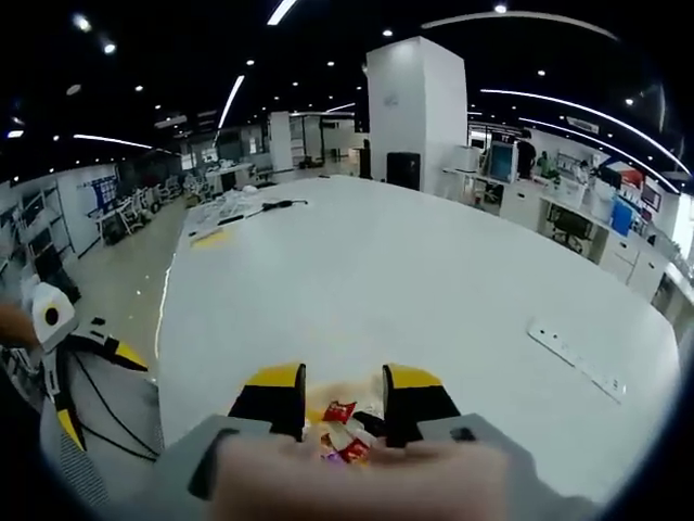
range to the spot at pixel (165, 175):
491.7 centimeters
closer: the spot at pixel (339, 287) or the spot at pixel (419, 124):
The spot at pixel (339, 287)
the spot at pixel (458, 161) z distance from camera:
213.4 centimeters
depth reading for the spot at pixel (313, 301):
41.9 centimeters
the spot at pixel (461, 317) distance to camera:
35.6 centimeters
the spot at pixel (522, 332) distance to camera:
30.1 centimeters
